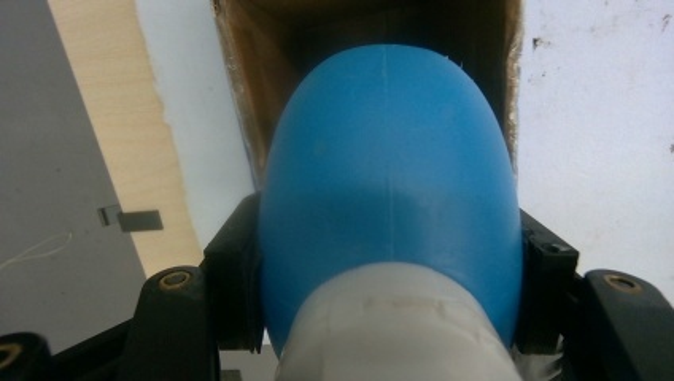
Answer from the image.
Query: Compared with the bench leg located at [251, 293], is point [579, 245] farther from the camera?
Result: I can't find the bench leg in this picture.
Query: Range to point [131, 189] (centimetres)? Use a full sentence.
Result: The range from the camera to point [131, 189] is 33.8cm.
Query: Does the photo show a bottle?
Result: Yes.
